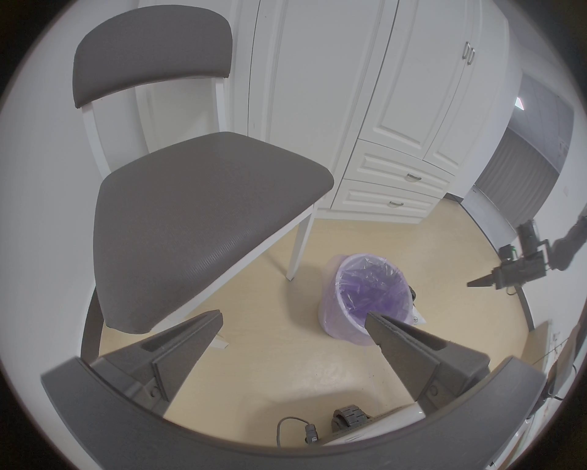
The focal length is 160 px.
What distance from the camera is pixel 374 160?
0.59 m

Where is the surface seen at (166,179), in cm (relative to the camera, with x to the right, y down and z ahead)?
(-19.7, -8.7, 19.9)

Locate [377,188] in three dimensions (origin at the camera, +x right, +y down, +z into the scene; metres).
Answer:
(0.424, -0.231, 0.713)

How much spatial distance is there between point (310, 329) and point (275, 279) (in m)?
0.22

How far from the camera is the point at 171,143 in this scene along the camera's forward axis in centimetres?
43.3

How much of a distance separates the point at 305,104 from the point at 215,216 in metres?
0.49

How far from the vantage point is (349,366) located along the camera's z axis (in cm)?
41.4

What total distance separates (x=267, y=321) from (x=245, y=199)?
445 millimetres

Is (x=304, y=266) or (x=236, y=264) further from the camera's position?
(x=304, y=266)

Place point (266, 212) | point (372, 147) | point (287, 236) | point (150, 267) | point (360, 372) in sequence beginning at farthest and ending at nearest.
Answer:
point (287, 236) → point (372, 147) → point (360, 372) → point (266, 212) → point (150, 267)

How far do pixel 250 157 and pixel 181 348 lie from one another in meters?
0.29

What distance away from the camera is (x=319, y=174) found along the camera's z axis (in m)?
0.27

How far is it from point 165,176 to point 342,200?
723 millimetres

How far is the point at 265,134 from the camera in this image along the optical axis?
48.5 cm

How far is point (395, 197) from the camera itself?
765 millimetres

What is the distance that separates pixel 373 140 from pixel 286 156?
1.507 ft

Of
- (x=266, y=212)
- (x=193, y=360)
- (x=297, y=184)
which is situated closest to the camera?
(x=193, y=360)

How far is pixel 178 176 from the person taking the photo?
206mm

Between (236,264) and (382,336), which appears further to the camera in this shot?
(236,264)

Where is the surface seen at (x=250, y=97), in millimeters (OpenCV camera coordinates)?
(-127, -424, 381)

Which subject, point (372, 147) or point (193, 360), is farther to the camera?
point (372, 147)

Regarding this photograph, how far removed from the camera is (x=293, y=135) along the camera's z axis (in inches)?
19.64

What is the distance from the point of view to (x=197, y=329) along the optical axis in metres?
0.07
